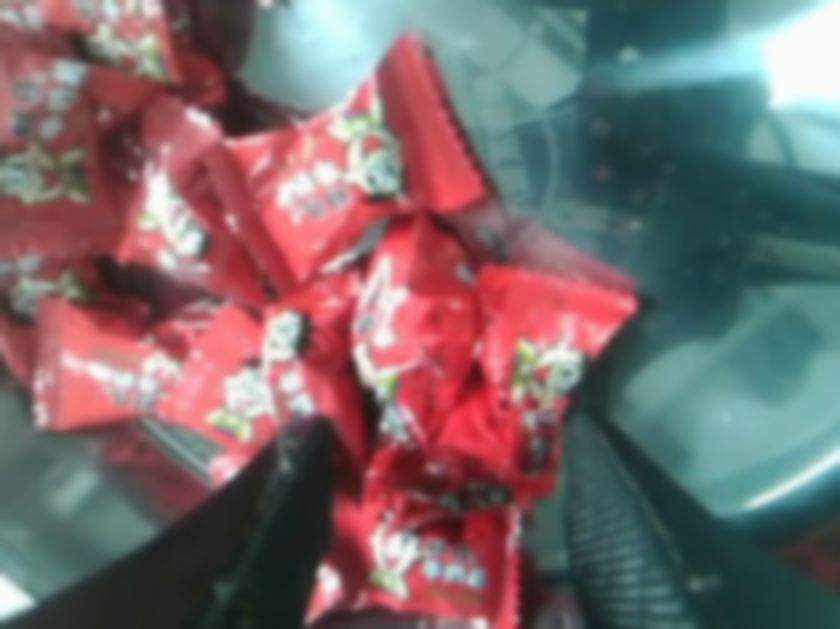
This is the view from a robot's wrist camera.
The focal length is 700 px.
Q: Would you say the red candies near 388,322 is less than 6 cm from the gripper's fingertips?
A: Yep.
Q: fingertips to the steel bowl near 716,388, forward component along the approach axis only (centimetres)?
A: 1.3 cm.
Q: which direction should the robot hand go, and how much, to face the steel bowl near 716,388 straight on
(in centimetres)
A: Adjust 4.8 cm to the right and 0.8 cm up.
